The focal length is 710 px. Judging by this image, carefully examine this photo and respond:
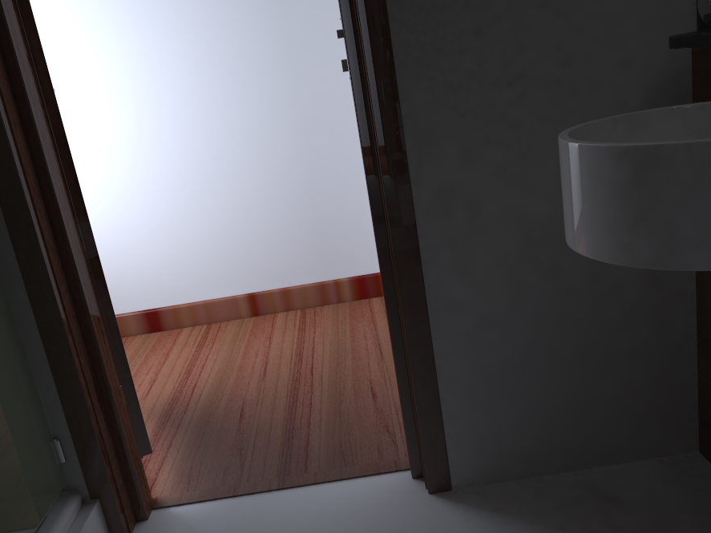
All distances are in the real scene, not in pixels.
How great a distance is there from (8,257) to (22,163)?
8.2 inches

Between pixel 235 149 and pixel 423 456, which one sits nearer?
pixel 423 456

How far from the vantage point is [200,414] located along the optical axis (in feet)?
7.68

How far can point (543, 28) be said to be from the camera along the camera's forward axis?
145 cm

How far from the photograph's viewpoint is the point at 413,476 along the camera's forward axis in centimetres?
180

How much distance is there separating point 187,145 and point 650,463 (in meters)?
2.20

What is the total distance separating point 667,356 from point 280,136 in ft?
6.25

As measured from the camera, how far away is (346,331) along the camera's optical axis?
2875 mm

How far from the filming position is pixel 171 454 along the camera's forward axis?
2.11 meters

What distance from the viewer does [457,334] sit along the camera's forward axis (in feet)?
5.31

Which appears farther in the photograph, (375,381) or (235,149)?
(235,149)

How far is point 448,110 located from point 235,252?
6.11 ft

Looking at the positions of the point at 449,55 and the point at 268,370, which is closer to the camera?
the point at 449,55

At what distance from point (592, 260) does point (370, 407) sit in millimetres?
906

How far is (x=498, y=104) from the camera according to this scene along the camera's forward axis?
148 cm

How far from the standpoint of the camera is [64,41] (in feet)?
9.58

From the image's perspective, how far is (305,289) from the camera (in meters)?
3.21

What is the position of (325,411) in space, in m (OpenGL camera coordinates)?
(-0.09, -0.46, -2.22)

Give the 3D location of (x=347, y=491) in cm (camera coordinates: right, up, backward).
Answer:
(-2, -57, -179)

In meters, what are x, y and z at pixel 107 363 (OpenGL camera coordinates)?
(-0.60, -0.23, -1.72)

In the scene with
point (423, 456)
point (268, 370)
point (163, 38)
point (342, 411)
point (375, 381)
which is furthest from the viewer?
point (163, 38)

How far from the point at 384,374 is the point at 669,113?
1.42 m

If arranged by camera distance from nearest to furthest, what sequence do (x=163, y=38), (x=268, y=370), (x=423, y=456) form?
(x=423, y=456) → (x=268, y=370) → (x=163, y=38)
